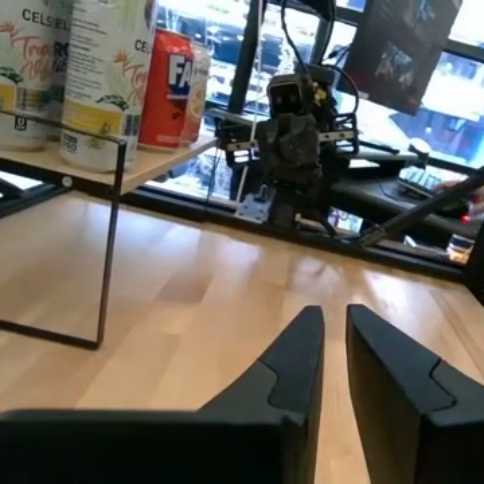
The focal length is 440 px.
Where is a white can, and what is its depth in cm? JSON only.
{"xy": [8, 32], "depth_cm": 30.2}
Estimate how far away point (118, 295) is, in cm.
45.7
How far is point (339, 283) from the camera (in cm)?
64.1
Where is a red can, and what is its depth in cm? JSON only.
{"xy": [170, 78], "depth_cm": 43.7}
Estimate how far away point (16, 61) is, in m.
0.312
